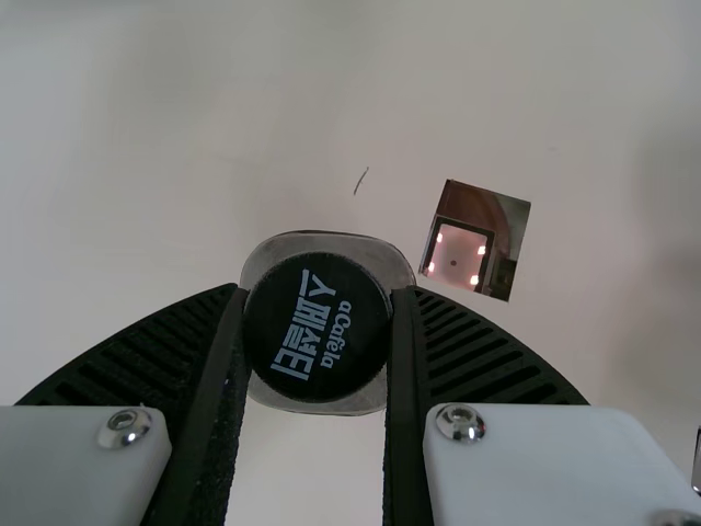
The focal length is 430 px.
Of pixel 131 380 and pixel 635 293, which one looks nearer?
pixel 131 380

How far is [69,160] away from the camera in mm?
310

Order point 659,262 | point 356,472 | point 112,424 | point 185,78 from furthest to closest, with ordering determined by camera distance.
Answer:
point 185,78 > point 659,262 > point 356,472 > point 112,424

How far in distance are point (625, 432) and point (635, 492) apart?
11 mm

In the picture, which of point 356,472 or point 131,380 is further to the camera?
point 356,472

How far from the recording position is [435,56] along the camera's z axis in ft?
1.042

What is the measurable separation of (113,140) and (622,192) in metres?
0.364

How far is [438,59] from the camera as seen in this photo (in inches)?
12.48

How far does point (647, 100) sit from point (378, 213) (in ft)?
0.694

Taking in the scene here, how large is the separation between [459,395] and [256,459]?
219 millimetres

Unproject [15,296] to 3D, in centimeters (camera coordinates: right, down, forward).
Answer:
(-22.8, 2.7, 28.9)

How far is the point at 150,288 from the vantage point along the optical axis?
0.941ft

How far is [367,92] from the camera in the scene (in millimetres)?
313

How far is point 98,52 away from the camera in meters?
0.329

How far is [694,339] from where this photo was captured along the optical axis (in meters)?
0.267

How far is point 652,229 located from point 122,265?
35.9 centimetres

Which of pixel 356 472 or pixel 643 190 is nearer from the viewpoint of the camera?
pixel 356 472

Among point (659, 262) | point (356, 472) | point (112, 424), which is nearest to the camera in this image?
point (112, 424)

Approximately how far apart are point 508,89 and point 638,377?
21.2cm

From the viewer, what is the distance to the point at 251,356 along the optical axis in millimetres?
109

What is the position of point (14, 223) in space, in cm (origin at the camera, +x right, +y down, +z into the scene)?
(-23.8, -2.4, 30.0)

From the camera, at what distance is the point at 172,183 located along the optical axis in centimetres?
30.3

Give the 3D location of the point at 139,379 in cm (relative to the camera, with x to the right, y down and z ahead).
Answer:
(-4.2, 2.5, 8.5)
